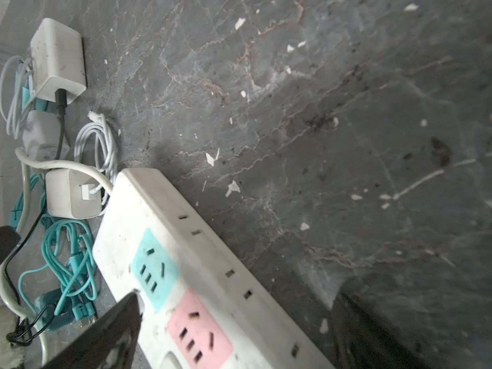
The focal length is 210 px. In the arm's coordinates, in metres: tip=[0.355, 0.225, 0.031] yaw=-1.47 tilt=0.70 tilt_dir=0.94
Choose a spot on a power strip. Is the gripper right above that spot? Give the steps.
Power strip: at (214, 322)
Where the gripper would land: (241, 301)
Offset right in the image ≈ -0.012 m
Offset up in the image ≈ -0.009 m
Image right, in the arm's axes = (cos(yaw), sin(yaw)) = (cos(-1.47), sin(-1.47)) = (0.101, -0.995)
Image up, in the arm's axes = (-sin(yaw), cos(yaw)) = (0.995, 0.101)
Move = offset right * image right + offset up * image up = -0.012 * (0.101, -0.995) + (-0.009) * (0.995, 0.101) = (-0.010, 0.011) m
Goal = tip + move = (0.355, 0.225) + (-0.010, 0.011) = (0.345, 0.236) m
Length of the move = sqrt((-0.010)^2 + 0.011^2) = 0.015 m
Lined up (within 0.02 m)? 0.015 < 0.02, so yes
